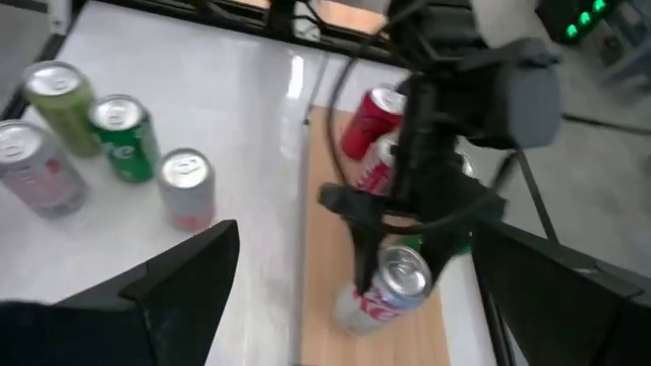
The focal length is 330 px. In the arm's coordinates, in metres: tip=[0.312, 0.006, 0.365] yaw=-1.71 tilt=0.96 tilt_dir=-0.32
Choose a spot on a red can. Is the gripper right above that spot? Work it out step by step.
Red can: pixel (376, 120)
Where the gripper would land: (257, 354)
Error right in the image ≈ 0.116 m
Error up in the image ≈ 0.276 m
Image right, in the arm's axes = (cos(yaw), sin(yaw)) = (cos(-1.71), sin(-1.71)) = (-0.139, -0.990)
Image up, in the arm's axes = (-sin(yaw), cos(yaw)) = (0.990, -0.139)
Move = error right × image right + error up × image up = 0.116 × (-0.139, -0.990) + 0.276 × (0.990, -0.139) = (0.257, -0.153) m
Goal = tip + move = (0.312, 0.006) + (0.257, -0.153) = (0.569, -0.147) m
Length of the move = √(0.257² + (-0.153)²) = 0.299 m
Lined up (within 0.02 m)? 0.299 ≥ 0.02, so no
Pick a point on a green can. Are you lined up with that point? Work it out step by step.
Green can: pixel (120, 117)
Where the gripper would land: (257, 354)
Error right in the image ≈ -0.196 m
Error up in the image ≈ 0.225 m
Image right, in the arm's axes = (cos(yaw), sin(yaw)) = (cos(-1.71), sin(-1.71)) = (-0.139, -0.990)
Image up, in the arm's axes = (-sin(yaw), cos(yaw)) = (0.990, -0.139)
Move = error right × image right + error up × image up = -0.196 × (-0.139, -0.990) + 0.225 × (0.990, -0.139) = (0.250, 0.163) m
Goal = tip + move = (0.312, 0.006) + (0.250, 0.163) = (0.562, 0.169) m
Length of the move = √(0.250² + 0.163²) = 0.298 m
Lined up (within 0.02 m)? 0.298 ≥ 0.02, so no
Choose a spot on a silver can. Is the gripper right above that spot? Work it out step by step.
Silver can: pixel (184, 169)
Where the gripper would land: (257, 354)
Error right in the image ≈ -0.114 m
Error up in the image ≈ 0.173 m
Image right, in the arm's axes = (cos(yaw), sin(yaw)) = (cos(-1.71), sin(-1.71)) = (-0.139, -0.990)
Image up, in the arm's axes = (-sin(yaw), cos(yaw)) = (0.990, -0.139)
Move = error right × image right + error up × image up = -0.114 × (-0.139, -0.990) + 0.173 × (0.990, -0.139) = (0.187, 0.089) m
Goal = tip + move = (0.312, 0.006) + (0.187, 0.089) = (0.499, 0.095) m
Length of the move = √(0.187² + 0.089²) = 0.207 m
Lined up (within 0.02 m)? 0.207 ≥ 0.02, so no
